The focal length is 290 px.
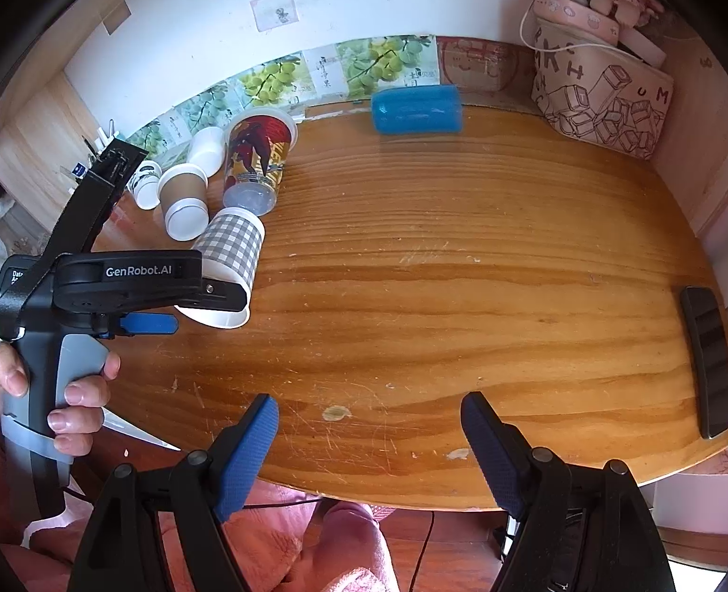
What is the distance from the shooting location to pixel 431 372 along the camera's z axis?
179 millimetres

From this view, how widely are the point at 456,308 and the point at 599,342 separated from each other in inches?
4.63

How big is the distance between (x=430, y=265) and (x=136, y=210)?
54.0 centimetres

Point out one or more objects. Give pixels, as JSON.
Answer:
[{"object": "black phone", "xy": [708, 358]}]

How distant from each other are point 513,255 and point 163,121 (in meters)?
0.72

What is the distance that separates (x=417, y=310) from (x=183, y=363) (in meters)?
0.21

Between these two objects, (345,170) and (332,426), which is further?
(345,170)

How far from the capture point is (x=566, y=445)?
0.14 m

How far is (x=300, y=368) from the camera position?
0.647ft

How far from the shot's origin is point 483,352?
7.01 inches

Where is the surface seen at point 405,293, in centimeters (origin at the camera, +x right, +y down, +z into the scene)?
(3.0, -0.2, 21.0)

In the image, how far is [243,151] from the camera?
24.8 centimetres

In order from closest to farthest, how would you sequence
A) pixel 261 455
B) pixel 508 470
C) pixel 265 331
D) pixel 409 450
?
pixel 508 470 < pixel 261 455 < pixel 409 450 < pixel 265 331

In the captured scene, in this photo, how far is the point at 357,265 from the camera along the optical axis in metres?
0.23

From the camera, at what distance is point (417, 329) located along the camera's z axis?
195mm

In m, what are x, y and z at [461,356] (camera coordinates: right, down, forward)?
(0.064, 0.039, 0.180)

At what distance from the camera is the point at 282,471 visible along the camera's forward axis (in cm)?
16.3

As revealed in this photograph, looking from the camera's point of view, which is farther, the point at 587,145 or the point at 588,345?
the point at 587,145
